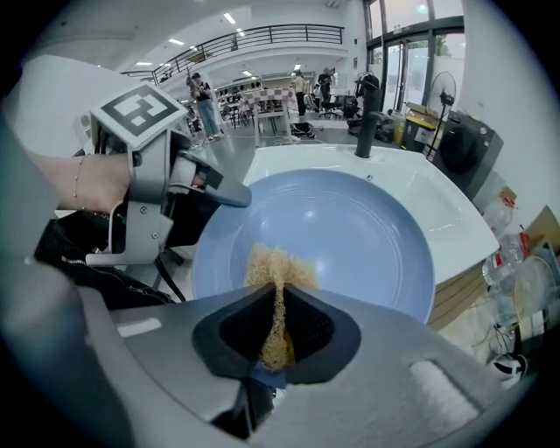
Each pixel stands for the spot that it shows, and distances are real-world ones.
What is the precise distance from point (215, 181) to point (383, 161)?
411 millimetres

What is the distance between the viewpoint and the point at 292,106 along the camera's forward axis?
1310 millimetres

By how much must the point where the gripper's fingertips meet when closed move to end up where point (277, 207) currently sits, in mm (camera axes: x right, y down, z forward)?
(4, -70, 74)

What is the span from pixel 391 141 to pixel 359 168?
2.58 metres

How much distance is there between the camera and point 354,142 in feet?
5.51

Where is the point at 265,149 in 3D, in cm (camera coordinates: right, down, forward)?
(-4.3, -21.1, 36.6)

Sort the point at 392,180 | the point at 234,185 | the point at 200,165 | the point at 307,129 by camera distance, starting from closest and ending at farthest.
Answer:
1. the point at 200,165
2. the point at 234,185
3. the point at 392,180
4. the point at 307,129

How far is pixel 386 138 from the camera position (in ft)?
5.50

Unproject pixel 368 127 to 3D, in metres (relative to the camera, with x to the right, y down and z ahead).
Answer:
(0.213, -0.223, 0.244)

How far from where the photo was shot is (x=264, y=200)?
7.25 inches

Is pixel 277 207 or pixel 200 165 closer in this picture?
pixel 200 165

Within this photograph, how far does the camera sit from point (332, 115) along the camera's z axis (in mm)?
3244

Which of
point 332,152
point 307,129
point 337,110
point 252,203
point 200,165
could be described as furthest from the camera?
point 337,110

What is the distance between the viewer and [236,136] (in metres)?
2.51

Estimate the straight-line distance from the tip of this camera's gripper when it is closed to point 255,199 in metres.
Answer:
0.12

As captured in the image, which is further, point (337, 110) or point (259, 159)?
point (337, 110)

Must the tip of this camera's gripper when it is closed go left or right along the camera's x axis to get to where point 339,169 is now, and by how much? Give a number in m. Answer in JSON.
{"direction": "right", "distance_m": 0.149}

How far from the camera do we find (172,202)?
0.12 metres

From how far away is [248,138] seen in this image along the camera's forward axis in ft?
7.37

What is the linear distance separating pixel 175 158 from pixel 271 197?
0.411ft

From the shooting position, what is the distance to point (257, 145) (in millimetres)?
1789

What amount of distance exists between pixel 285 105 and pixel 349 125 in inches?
52.00

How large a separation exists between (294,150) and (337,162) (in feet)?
0.40

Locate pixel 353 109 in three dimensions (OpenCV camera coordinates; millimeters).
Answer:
(2308, -3446, 3095)

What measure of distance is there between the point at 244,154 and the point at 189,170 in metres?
1.99

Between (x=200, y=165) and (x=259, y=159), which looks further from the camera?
(x=259, y=159)
